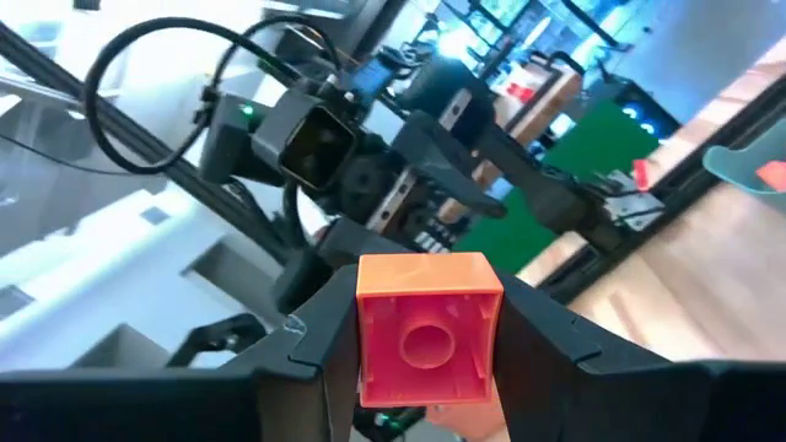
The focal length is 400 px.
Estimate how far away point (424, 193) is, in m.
0.266
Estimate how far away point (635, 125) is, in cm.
147.7
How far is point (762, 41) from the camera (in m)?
2.120
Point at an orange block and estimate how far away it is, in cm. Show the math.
Location: (429, 340)
Opposite edges: (428, 254), (432, 402)
Span in the image = √((432 - 428)² + (402 - 254)²) = 148 px
Actual span ≈ 3.4 cm
Depth = focal length · actual span / span in the image = 400 · 3.4 / 148 = 9.2 cm
